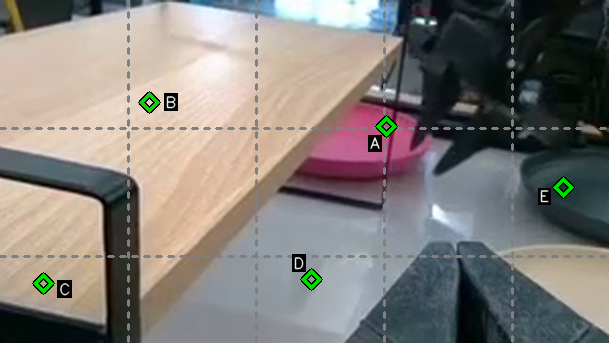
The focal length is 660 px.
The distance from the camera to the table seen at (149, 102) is 12 inches.
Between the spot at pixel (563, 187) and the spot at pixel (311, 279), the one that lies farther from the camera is the spot at pixel (563, 187).
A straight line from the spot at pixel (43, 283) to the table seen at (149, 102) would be 5 inches long.
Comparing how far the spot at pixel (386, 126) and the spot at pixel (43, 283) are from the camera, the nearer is the spot at pixel (43, 283).
